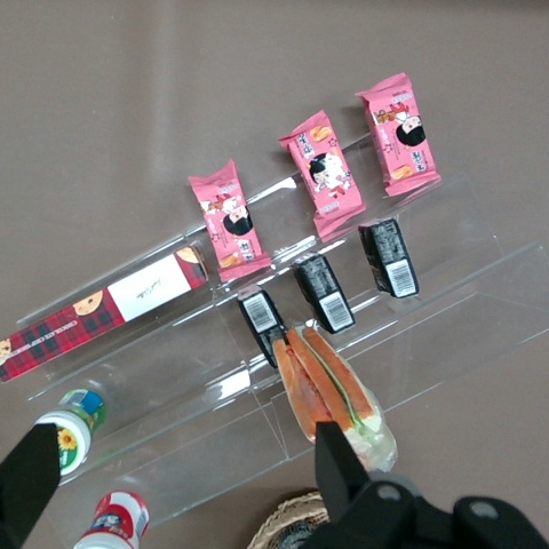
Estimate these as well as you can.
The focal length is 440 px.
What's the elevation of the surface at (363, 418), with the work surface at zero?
10.2 inches
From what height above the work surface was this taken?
21.3 inches
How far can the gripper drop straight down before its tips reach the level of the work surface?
15.4 inches
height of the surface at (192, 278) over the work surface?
4.3 inches
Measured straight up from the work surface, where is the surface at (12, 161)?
0.0 inches
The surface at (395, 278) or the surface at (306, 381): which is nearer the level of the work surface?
the surface at (395, 278)
